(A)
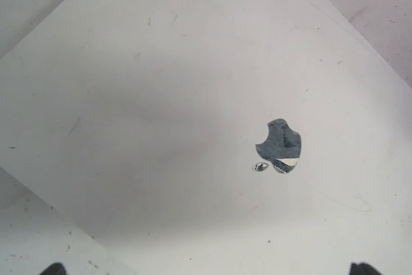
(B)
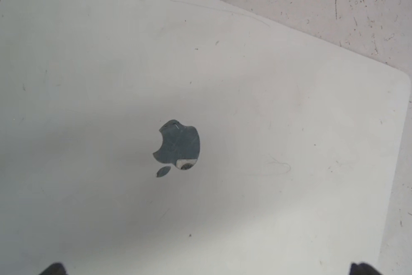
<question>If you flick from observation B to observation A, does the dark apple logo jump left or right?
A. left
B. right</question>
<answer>B</answer>
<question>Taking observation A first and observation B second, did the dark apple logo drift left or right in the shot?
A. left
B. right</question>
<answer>A</answer>
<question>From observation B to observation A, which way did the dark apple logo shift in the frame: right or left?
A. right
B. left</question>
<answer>A</answer>
